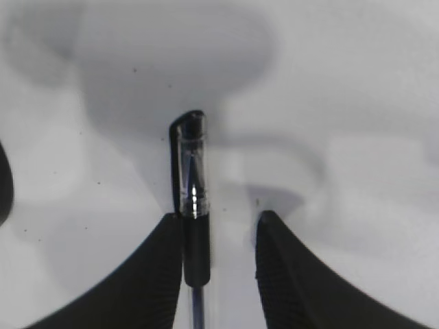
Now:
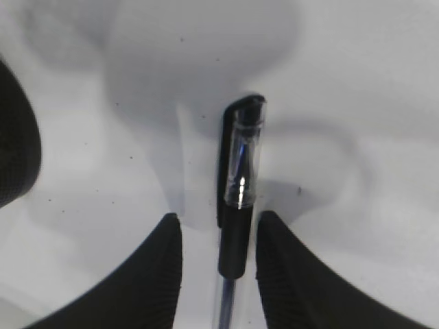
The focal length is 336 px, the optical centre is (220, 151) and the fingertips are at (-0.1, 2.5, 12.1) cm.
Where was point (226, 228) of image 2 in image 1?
[185, 238]
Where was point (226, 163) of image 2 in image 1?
[177, 176]
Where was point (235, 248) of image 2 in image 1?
[197, 256]
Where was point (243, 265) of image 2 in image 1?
[207, 272]
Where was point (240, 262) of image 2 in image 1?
[203, 270]
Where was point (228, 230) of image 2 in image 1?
[187, 240]
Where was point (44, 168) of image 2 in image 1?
[17, 200]
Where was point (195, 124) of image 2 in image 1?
[153, 140]
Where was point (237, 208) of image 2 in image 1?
[193, 217]
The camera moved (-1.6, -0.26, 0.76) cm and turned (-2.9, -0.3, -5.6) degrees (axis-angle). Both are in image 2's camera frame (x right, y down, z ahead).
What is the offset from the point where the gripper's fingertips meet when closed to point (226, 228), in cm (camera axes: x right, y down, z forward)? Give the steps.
In image 1: (185, 238)
Lens distortion: small
Without the rotation = (185, 238) rotated by (2.9, 0.3, 5.6) degrees = (180, 216)
Shift in x = 180 - 226 = -46 px
Pixels from centre = 180 - 220 = -40 px
Depth = (focal length * move right - pixels from centre * move ahead) / shift = (336 * (-1.6) - (-40) * 0.76) / (-46) = (-537.6 - (-30.4)) / (-46) = -507.2 / (-46) = 11.0 cm
Right of the camera = (x - centre x) * depth / focal length = (226 - 220) * 11.0 / 336 = 0.2 cm
Down from the camera = (y - centre y) * depth / focal length = (228 - 151) * 11.0 / 336 = 2.5 cm
Offset = (right, down, depth) - fingertips = (0.2, 2.5, 11.0) - (-0.1, 2.5, 12.1) = (0.3, 0.0, -1.1) cm
Would closing now pinch that exact spot? yes
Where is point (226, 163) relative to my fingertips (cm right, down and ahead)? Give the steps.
In image 1: (177, 176)
Lens distortion: small
Without the rotation = (177, 176) rotated by (2.9, 0.3, 5.6) degrees = (177, 155)
Shift in x = 177 - 226 = -49 px
Pixels from centre = 177 - 220 = -43 px
Depth = (focal length * move right - pixels from centre * move ahead) / shift = (336 * (-1.6) - (-43) * 0.76) / (-49) = (-537.6 - (-32.68)) / (-49) = -504.92 / (-49) = 10.3 cm
Right of the camera = (x - centre x) * depth / focal length = (226 - 220) * 10.3 / 336 = 0.2 cm
Down from the camera = (y - centre y) * depth / focal length = (163 - 151) * 10.3 / 336 = 0.4 cm
Offset = (right, down, depth) - fingertips = (0.2, 0.4, 10.3) - (-0.1, 2.5, 12.1) = (0.3, -2.1, -1.8) cm
Would closing now pinch that exact spot? no
